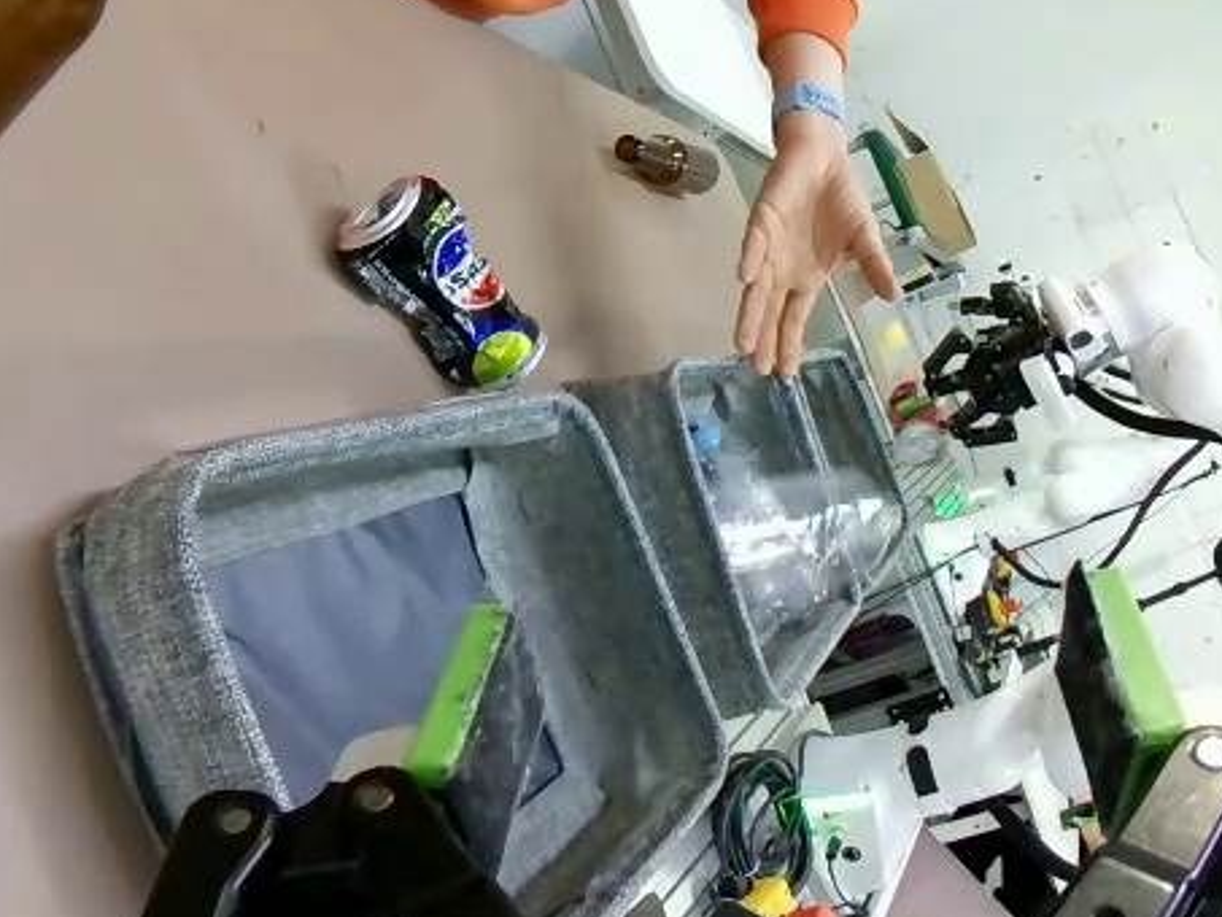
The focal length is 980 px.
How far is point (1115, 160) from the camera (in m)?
3.356
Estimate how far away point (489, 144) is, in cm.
72.4
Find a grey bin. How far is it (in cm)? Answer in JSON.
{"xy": [530, 465], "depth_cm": 52.8}
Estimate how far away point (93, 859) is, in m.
0.263
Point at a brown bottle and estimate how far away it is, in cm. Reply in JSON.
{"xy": [20, 1], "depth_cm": 23.9}
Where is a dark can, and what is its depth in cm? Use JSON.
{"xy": [408, 252], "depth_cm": 51.1}
